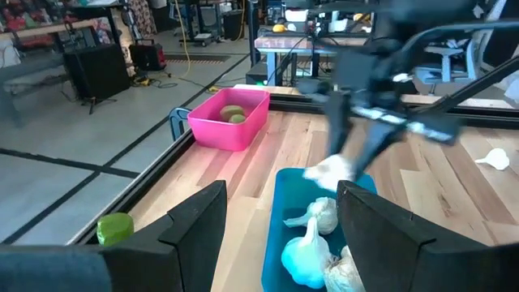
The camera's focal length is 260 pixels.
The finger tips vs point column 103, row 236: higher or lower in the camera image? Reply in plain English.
In the camera image, the finger tips appear higher than point column 103, row 236.
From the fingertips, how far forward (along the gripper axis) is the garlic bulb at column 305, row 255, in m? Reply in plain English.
The approach-axis offset between the TCP and the garlic bulb at column 305, row 255 is 0.123 meters.
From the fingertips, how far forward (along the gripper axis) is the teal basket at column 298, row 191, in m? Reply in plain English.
The approach-axis offset between the TCP and the teal basket at column 298, row 191 is 0.237 meters.
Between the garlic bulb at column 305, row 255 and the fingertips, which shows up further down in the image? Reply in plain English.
In the image, the garlic bulb at column 305, row 255 appears further down.
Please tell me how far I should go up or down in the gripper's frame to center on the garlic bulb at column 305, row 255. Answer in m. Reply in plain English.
For the arm to point straight at the garlic bulb at column 305, row 255, its up/down shift in the gripper frame is 0.144 meters down.
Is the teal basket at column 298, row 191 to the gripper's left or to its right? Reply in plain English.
To bring the tool in line with the teal basket at column 298, row 191, nudge it right.
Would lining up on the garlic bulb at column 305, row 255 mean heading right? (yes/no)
yes
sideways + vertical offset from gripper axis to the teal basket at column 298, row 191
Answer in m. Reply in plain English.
The sideways and vertical offset from the gripper's axis to the teal basket at column 298, row 191 is 0.042 meters right and 0.131 meters down.
